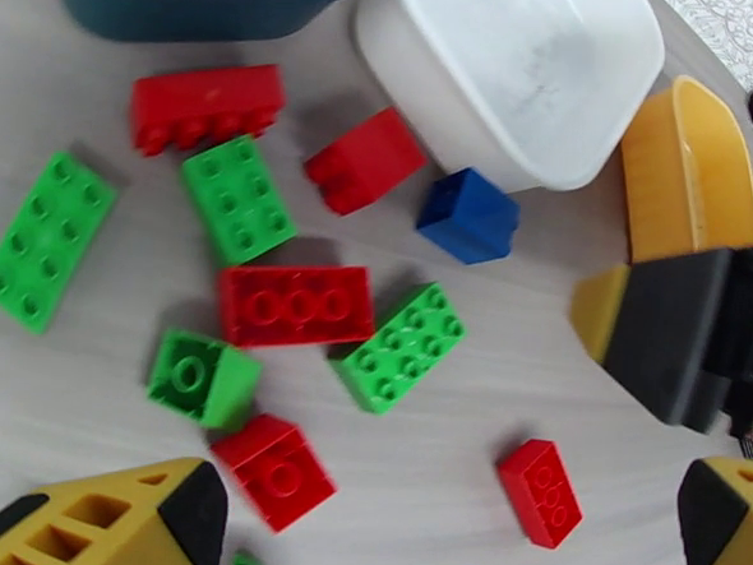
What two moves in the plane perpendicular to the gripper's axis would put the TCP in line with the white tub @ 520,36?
right: 2.4 inches and up: 2.0 inches
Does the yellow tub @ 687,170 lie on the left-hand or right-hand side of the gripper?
right
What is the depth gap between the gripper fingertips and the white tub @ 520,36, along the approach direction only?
approx. 13.3 inches
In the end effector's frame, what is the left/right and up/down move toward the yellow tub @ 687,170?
right: 7.1 inches and down: 1.2 inches
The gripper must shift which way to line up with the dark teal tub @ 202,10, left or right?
left
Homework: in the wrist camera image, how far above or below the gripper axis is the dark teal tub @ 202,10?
up: 3.3 inches
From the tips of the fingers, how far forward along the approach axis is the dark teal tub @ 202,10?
approx. 5.8 inches
